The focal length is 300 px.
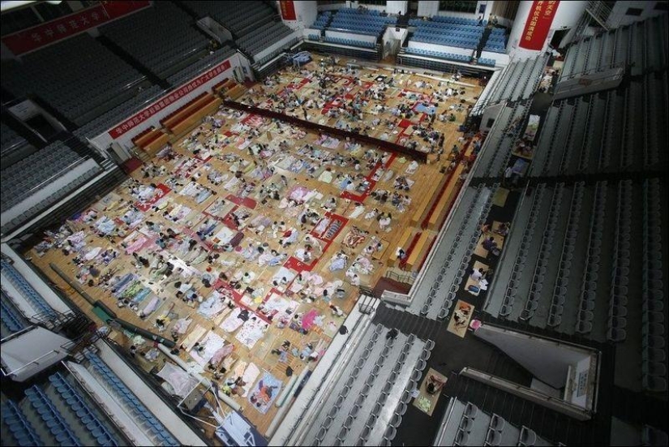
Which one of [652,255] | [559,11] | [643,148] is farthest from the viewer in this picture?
[559,11]

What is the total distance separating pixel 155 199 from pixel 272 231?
7944 mm

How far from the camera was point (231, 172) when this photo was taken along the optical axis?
18.9 metres

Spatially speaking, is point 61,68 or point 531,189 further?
point 61,68

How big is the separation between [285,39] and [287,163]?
1586cm

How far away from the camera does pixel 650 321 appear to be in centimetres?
805

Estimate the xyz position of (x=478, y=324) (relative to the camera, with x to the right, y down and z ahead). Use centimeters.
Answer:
(484, 340, 1017)

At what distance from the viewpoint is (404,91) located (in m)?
23.0

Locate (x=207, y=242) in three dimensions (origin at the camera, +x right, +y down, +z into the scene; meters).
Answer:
(-6.49, 1.00, 15.58)

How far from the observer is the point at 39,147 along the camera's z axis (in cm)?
1852

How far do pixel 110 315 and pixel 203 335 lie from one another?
14.5 feet

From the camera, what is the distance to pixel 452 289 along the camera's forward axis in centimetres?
1123

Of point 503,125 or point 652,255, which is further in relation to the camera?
point 503,125

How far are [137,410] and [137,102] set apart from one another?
20001 mm

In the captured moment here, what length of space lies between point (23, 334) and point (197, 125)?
1682 centimetres

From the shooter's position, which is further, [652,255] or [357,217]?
[357,217]

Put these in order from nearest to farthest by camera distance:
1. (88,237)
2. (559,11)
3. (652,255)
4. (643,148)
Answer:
1. (652,255)
2. (643,148)
3. (88,237)
4. (559,11)

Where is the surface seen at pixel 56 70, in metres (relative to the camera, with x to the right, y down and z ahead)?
(-19.08, -10.51, 20.83)

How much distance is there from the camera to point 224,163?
19594 millimetres

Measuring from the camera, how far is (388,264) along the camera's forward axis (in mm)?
13977

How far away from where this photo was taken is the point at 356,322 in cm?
1173

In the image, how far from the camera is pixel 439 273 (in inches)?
468

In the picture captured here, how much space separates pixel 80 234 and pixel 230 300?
33.6ft
